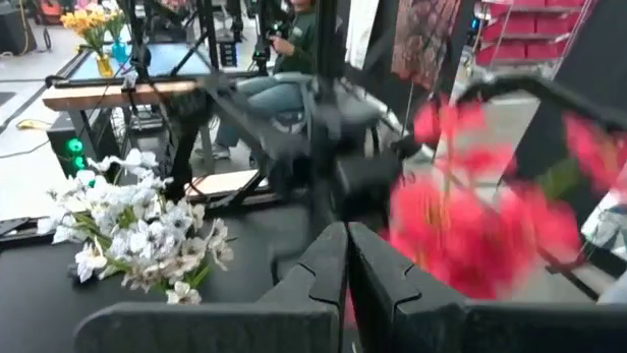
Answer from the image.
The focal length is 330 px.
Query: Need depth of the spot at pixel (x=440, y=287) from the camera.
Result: 6 centimetres.
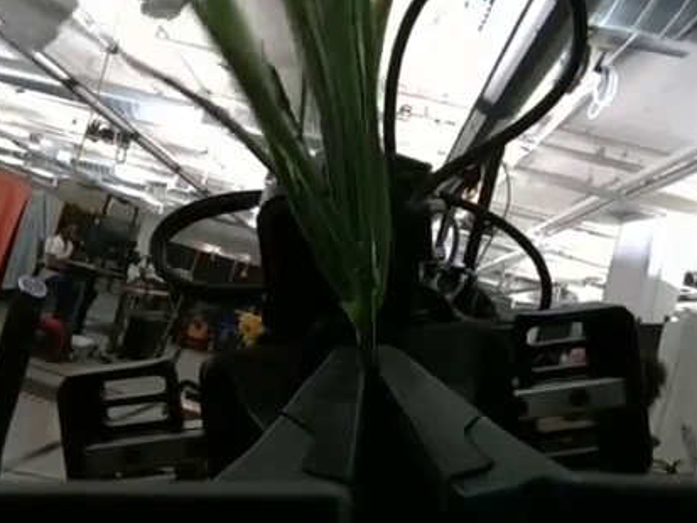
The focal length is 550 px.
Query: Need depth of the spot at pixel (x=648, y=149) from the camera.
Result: 380 centimetres.
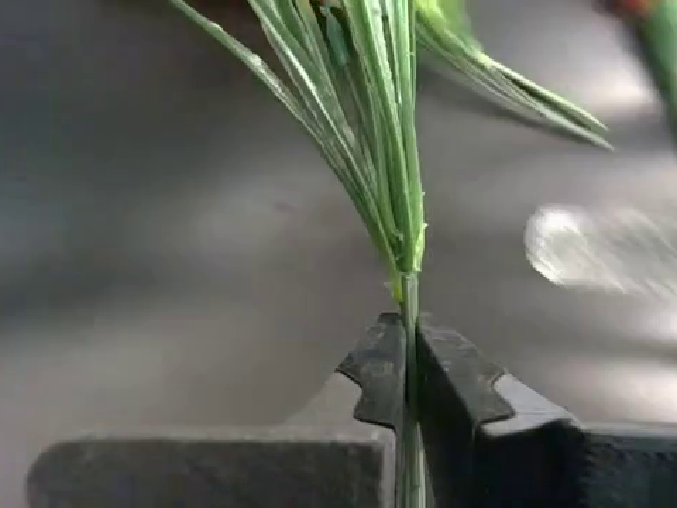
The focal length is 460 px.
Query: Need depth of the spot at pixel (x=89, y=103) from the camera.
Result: 20 centimetres.
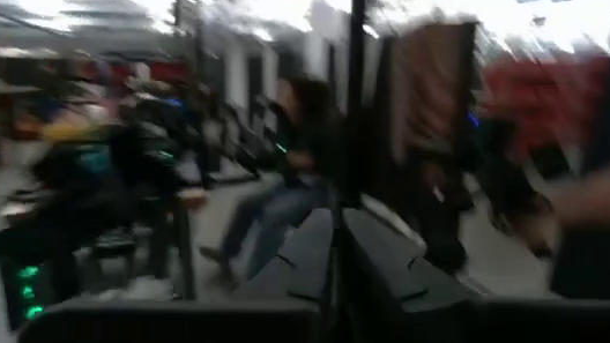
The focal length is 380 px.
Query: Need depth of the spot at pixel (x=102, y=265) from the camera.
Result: 234 centimetres.
